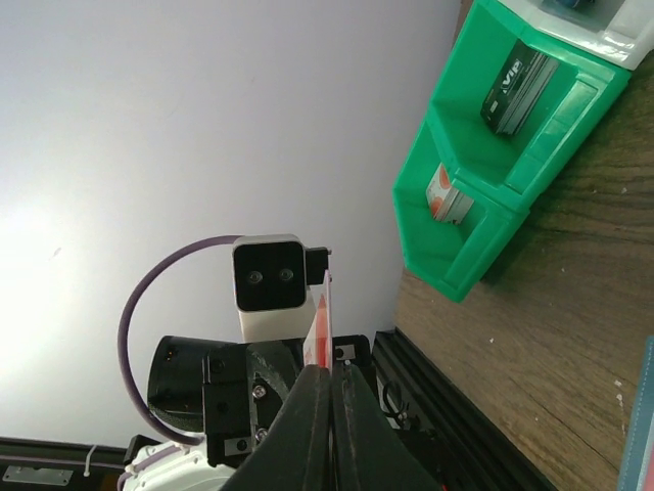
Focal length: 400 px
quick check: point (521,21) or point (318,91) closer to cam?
Point (521,21)
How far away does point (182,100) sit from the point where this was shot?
639 mm
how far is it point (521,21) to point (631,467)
297 mm
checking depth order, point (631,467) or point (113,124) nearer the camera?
Point (631,467)
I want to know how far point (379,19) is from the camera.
667 mm
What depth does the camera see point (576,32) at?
258 mm
